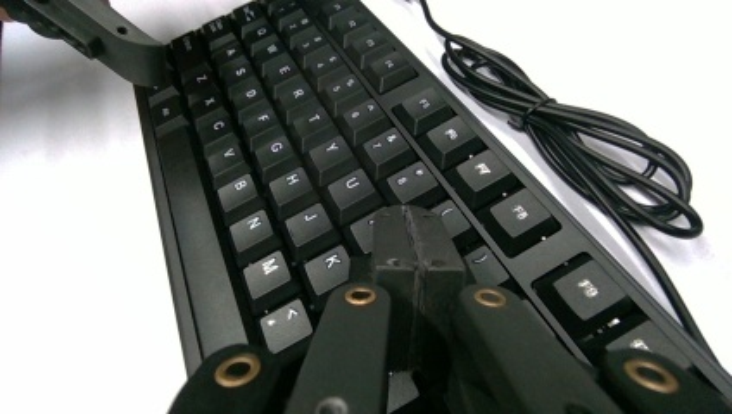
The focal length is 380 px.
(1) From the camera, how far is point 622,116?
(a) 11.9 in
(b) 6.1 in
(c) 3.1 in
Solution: b
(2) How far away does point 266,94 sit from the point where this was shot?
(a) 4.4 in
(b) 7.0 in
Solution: b
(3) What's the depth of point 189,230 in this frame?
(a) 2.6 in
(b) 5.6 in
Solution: b
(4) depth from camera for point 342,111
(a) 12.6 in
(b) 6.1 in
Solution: b
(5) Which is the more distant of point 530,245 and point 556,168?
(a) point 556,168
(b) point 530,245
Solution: a
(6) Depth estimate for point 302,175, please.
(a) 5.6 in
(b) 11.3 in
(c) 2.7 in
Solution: a
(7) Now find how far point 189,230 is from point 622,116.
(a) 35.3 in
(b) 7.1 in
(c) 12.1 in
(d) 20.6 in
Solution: b
